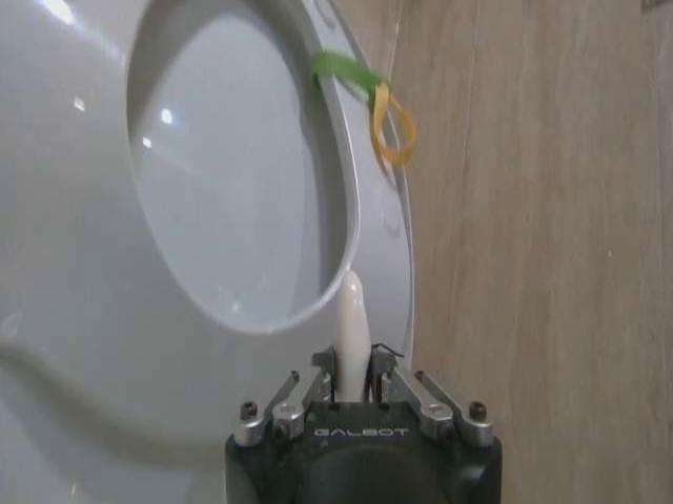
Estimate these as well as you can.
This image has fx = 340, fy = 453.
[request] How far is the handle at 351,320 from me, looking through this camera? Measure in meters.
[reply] 0.193m.
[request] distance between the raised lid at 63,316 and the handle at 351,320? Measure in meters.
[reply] 0.158m.
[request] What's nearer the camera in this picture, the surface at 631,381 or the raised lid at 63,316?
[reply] The raised lid at 63,316.
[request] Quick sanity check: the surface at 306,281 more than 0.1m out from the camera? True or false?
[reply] True.
